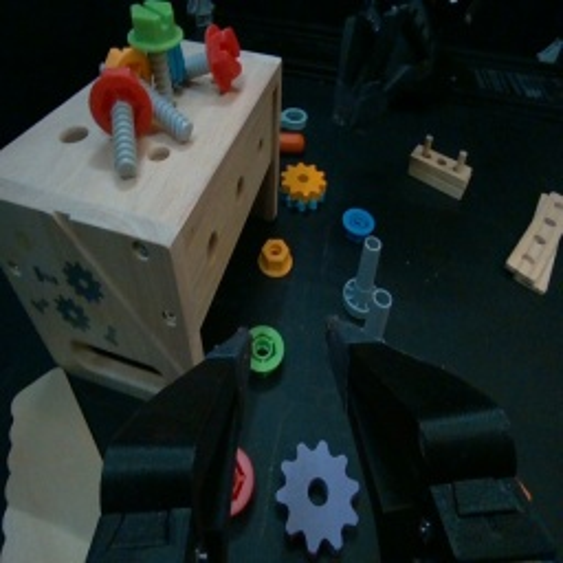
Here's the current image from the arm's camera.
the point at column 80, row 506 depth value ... 8 inches
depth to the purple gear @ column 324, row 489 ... 8 inches
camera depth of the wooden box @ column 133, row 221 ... 6 inches
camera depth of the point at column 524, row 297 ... 12 inches
